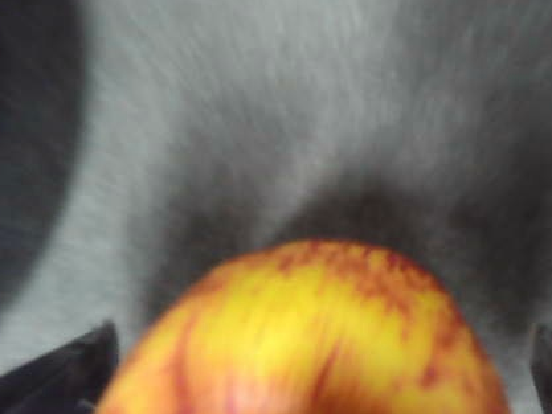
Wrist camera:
The estimated depth of the apple at column 306, row 401 from the camera is 0.075 metres.
Point column 269, row 343 lies at roughly 0.080 metres from the camera.
Taking point column 192, row 343 as the reference, point column 139, row 66 is farther away by 0.059 metres.
